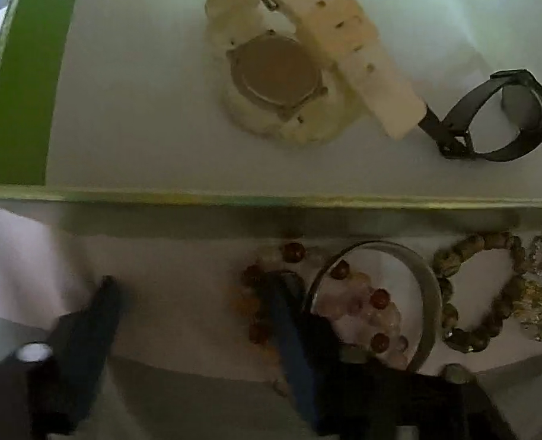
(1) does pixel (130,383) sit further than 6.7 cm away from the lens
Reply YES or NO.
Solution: YES
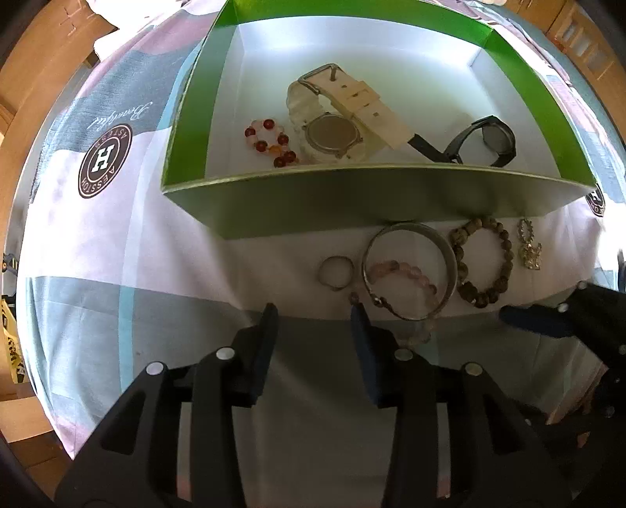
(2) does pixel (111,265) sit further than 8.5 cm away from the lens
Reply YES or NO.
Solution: YES
